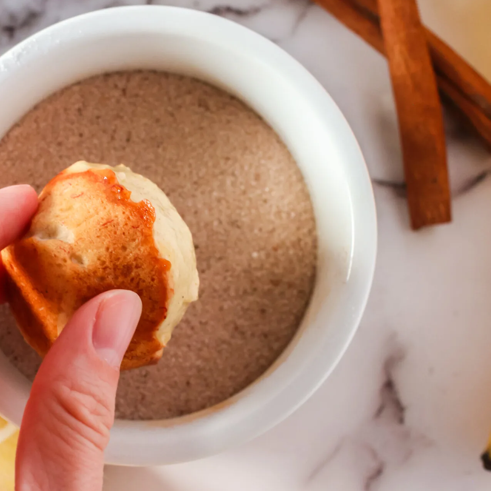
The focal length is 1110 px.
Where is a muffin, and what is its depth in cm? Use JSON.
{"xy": [103, 257], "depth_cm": 25.6}
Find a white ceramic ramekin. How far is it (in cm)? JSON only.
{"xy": [274, 105], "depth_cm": 30.1}
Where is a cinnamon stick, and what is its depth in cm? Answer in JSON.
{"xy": [413, 90], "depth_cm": 33.0}
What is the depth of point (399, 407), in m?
0.344
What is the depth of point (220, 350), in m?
0.308
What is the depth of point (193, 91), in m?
0.314
